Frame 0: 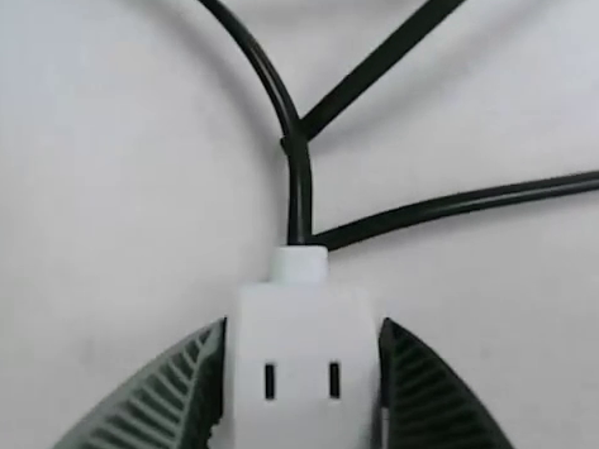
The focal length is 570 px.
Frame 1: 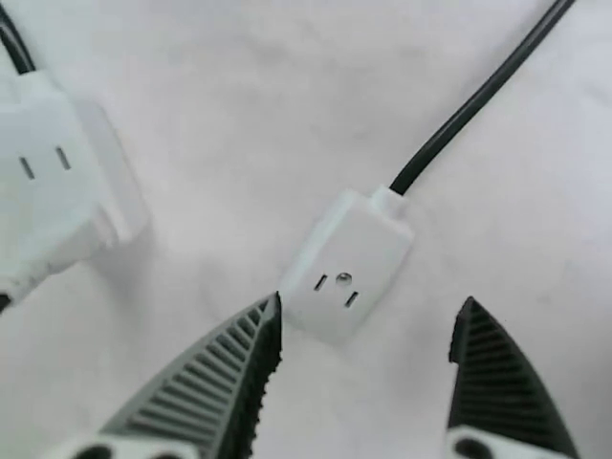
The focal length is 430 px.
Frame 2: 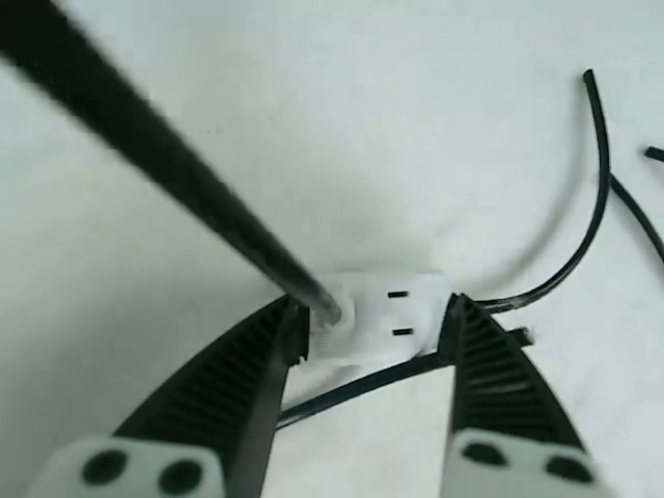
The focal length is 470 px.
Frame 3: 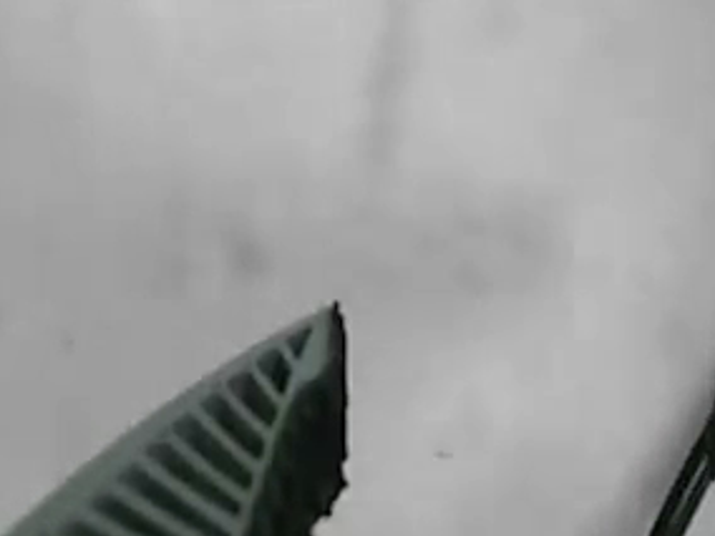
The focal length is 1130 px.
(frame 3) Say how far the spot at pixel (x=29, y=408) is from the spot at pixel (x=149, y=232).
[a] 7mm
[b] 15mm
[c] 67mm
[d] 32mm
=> [d] 32mm
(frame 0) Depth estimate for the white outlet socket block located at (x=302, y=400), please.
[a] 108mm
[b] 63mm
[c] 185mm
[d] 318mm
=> [a] 108mm
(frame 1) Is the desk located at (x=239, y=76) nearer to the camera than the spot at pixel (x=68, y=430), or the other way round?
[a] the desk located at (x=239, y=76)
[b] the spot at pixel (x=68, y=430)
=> [a] the desk located at (x=239, y=76)
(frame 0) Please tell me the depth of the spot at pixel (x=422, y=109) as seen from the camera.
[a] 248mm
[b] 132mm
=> [b] 132mm
